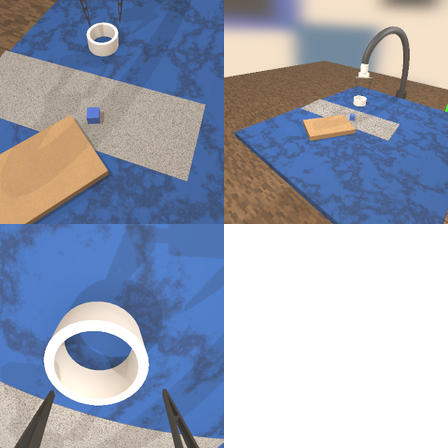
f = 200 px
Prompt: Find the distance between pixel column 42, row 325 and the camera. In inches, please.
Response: 8.0 inches.

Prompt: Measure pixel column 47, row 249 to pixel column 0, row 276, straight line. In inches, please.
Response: 2.4 inches.

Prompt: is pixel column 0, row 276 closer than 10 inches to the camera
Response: Yes.

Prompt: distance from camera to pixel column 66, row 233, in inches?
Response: 6.3 inches.

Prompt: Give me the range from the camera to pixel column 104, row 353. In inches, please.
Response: 8.7 inches.

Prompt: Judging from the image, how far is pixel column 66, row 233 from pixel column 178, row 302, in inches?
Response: 5.2 inches.

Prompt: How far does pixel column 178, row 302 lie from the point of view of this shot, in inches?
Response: 7.6 inches.

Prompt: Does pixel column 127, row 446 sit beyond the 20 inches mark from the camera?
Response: No.

